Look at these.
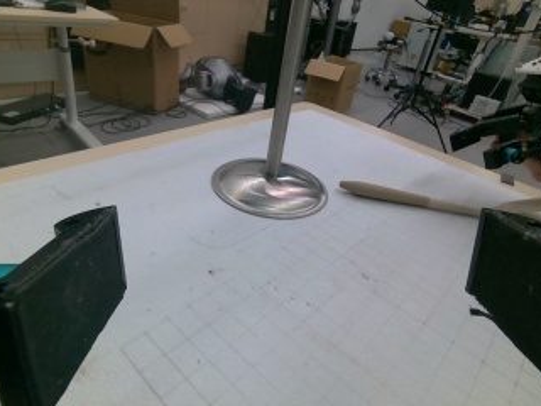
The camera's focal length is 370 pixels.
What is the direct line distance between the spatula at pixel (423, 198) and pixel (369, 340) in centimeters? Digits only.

26.0

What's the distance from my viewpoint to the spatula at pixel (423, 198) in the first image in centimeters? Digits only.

48.9

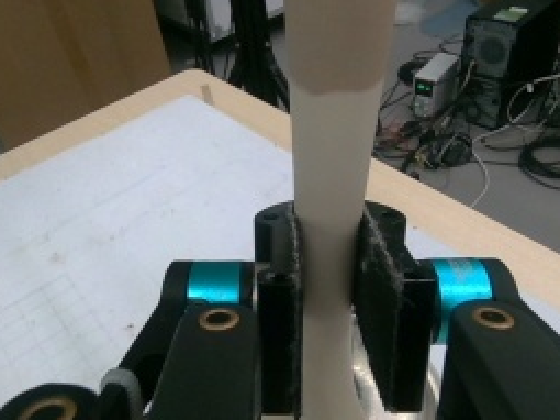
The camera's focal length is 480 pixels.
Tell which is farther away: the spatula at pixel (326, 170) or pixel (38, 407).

spatula at pixel (326, 170)

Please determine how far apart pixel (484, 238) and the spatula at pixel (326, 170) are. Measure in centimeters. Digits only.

37.3

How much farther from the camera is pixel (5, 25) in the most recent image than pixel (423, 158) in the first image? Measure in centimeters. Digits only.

98.3

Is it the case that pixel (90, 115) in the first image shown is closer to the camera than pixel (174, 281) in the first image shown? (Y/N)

N.

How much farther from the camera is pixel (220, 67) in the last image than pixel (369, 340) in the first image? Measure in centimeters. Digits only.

171.9

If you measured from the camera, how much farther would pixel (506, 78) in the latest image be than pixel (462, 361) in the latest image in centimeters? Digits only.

142.4

